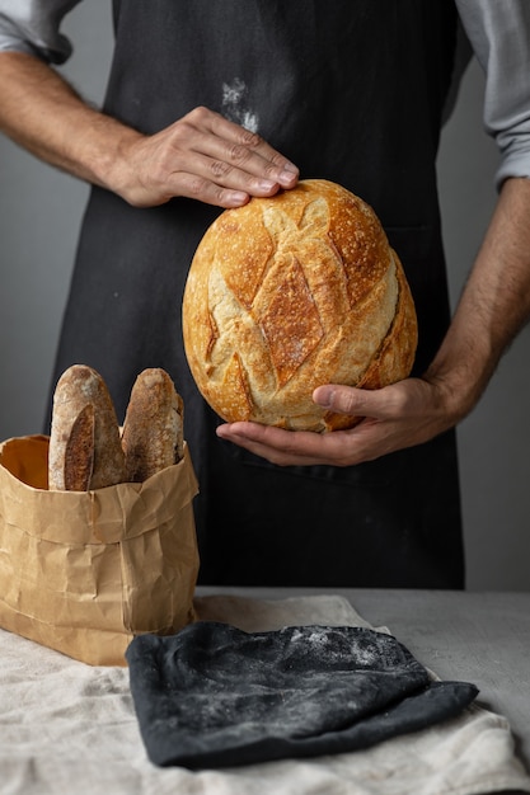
Prompt: How far off is the round bread loaf at pixel (295, 306) from the baguette at pixel (84, 433) in meters? Just the number.
Response: 0.20

Prompt: the baguette at pixel (84, 433), width
Use meters. Just the number.
Response: 0.05

Prompt: Could a parallel gripper set to 0.3 m close around the round bread loaf at pixel (295, 306)?
Response: yep

Prompt: how big is the dark gray cloth at pixel (278, 692) lengthwise
Use meters. Just the number.
Response: 0.25

